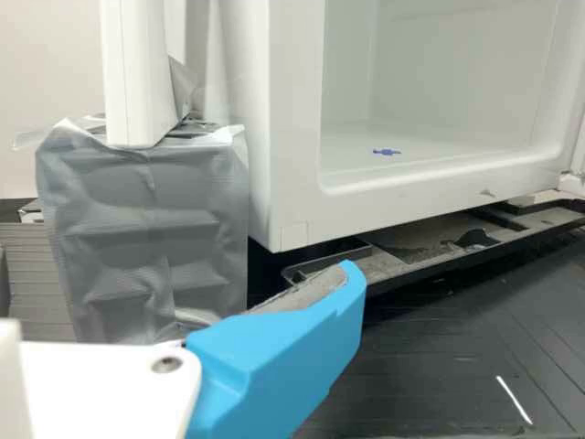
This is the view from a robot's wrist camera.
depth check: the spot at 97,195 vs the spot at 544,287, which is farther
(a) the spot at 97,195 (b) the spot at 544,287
(b)
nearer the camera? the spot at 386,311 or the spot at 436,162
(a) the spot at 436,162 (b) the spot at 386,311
(b)
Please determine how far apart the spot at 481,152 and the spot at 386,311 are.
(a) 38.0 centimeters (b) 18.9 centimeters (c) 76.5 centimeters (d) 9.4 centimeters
(b)
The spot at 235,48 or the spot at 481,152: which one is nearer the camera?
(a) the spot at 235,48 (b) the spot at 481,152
(a)
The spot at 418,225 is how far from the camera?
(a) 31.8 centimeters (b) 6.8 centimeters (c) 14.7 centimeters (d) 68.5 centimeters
(a)
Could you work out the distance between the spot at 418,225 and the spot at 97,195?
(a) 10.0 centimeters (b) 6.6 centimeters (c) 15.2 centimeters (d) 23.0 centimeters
(d)
